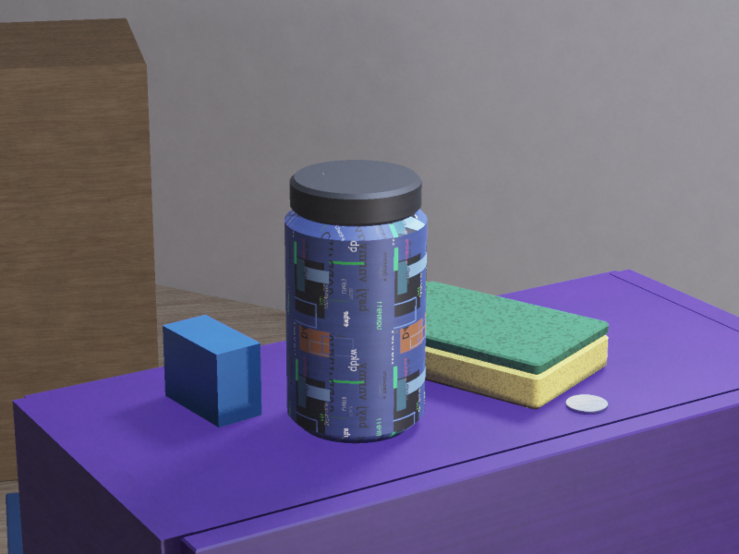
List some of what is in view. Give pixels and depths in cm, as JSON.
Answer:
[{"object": "sponge", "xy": [508, 346], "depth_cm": 86.5}, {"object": "block", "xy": [212, 370], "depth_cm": 82.7}]

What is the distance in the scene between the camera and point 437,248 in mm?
4210

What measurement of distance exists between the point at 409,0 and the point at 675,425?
3289 millimetres

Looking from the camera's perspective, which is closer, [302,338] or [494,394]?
[302,338]

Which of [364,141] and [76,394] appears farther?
[364,141]

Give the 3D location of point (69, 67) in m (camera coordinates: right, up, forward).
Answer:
(-0.556, 0.388, 3.314)

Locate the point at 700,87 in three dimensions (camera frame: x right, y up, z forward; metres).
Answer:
(0.698, 0.400, 3.770)

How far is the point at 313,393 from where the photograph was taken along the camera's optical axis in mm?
809

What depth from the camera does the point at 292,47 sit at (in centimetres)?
425.0

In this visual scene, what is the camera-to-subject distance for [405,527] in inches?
30.44

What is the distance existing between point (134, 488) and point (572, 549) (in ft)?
0.680

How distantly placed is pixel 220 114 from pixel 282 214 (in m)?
0.290

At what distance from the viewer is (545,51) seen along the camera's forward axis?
392.5 cm

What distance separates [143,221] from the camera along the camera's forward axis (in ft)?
11.277

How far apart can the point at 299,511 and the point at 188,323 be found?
5.64 inches

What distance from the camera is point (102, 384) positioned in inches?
34.75

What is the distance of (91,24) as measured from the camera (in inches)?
145.32

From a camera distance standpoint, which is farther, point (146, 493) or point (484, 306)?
point (484, 306)
